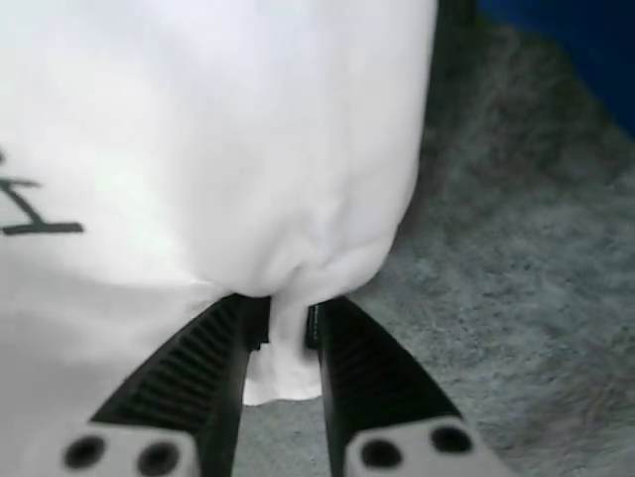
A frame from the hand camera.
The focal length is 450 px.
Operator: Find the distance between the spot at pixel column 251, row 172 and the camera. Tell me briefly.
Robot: Close to 9.4 centimetres.
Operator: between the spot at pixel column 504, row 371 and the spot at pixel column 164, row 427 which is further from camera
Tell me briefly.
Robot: Farther: the spot at pixel column 504, row 371
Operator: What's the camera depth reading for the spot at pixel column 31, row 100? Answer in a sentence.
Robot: I'd estimate 8.5 centimetres.
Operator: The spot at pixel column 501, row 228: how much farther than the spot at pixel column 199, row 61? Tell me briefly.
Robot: Around 3.1 centimetres, I think.
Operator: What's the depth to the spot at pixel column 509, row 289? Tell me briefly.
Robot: About 12.9 centimetres from the camera.
